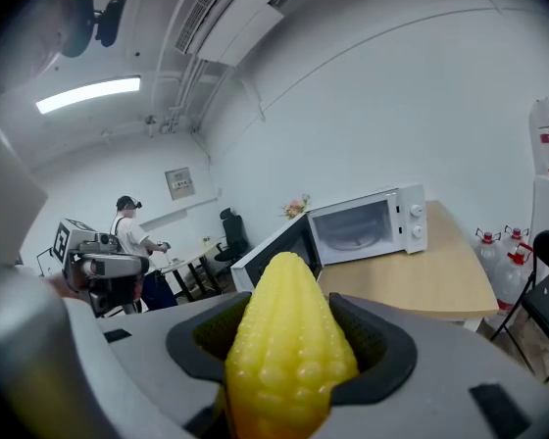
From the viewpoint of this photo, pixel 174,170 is 94.2 in away.
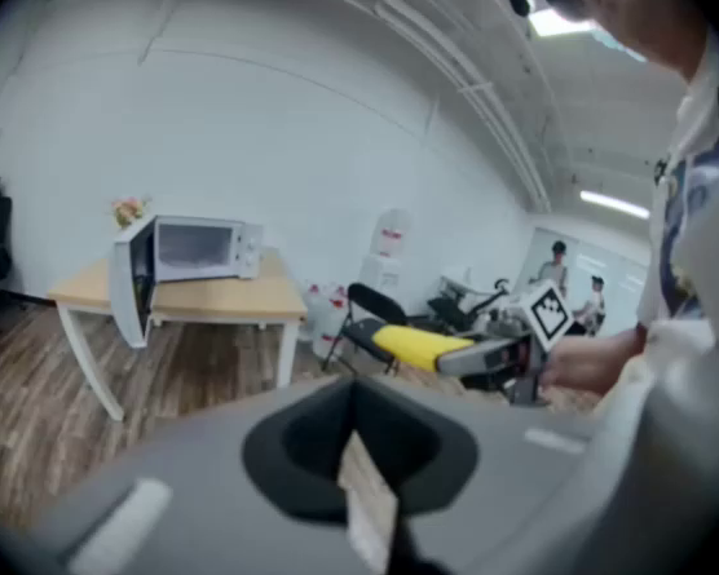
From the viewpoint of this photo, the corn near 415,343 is 9.5 in away.
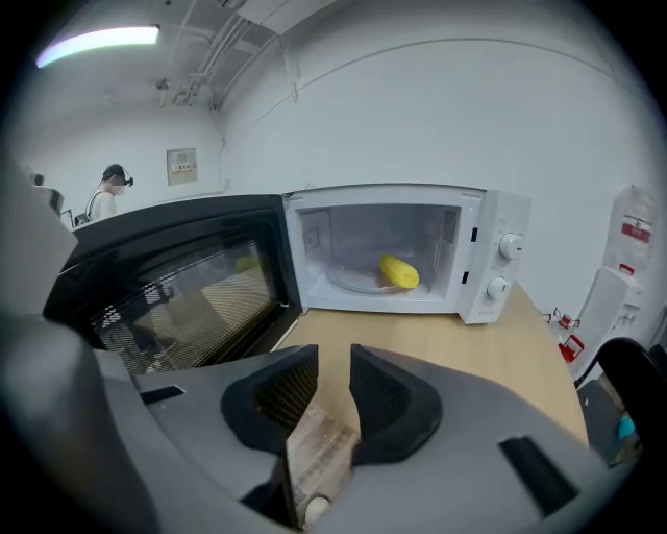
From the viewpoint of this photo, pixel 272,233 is 9.1 in away.
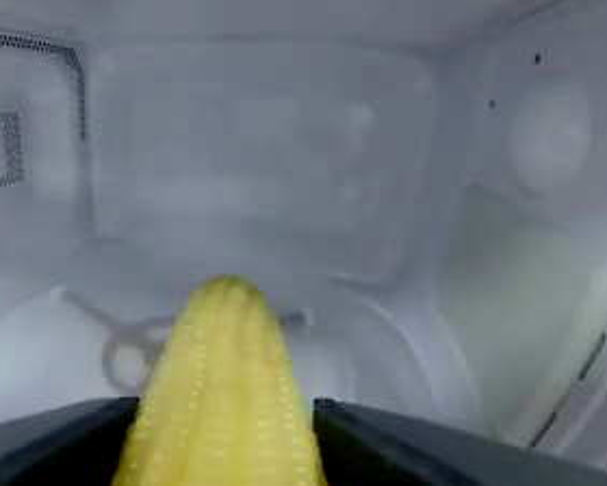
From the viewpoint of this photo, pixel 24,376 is 4.6 in away.
